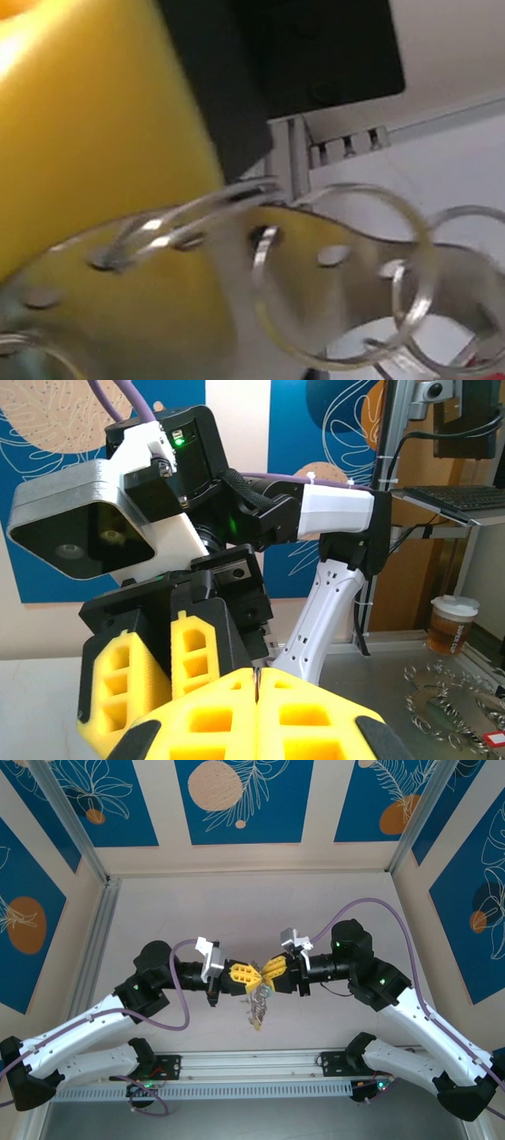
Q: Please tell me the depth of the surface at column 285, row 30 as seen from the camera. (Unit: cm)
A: about 13.2cm
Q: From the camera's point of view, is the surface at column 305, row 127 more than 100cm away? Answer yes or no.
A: no
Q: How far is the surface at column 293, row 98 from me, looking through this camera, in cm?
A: about 13.8cm
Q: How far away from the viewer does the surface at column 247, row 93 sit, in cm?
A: about 11.0cm
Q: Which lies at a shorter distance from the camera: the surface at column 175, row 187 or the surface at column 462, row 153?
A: the surface at column 175, row 187
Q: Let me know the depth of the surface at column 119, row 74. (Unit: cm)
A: about 7.8cm
